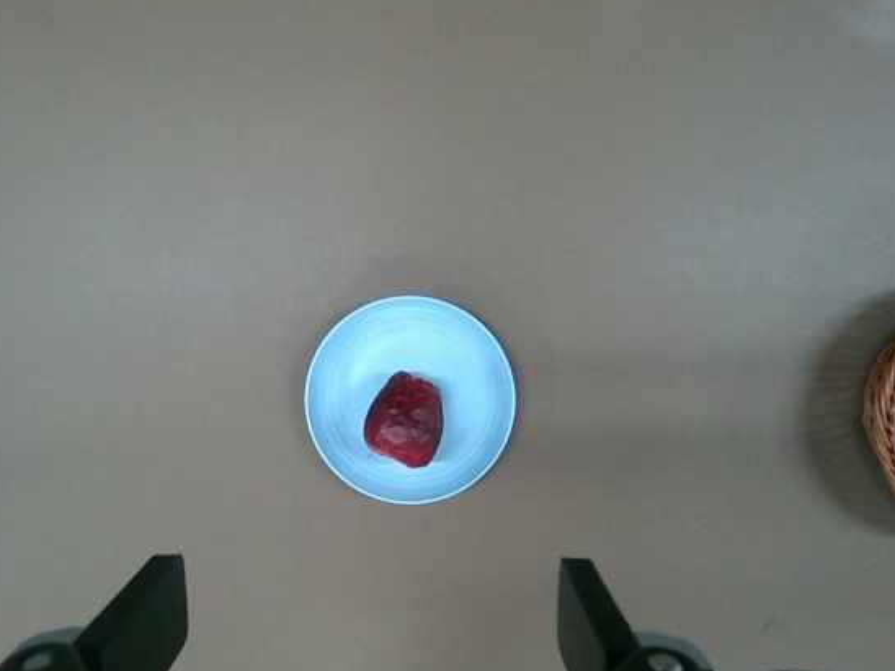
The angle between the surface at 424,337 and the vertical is 86 degrees.
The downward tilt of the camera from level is 86 degrees.
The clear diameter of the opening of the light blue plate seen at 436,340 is 0.181 m.
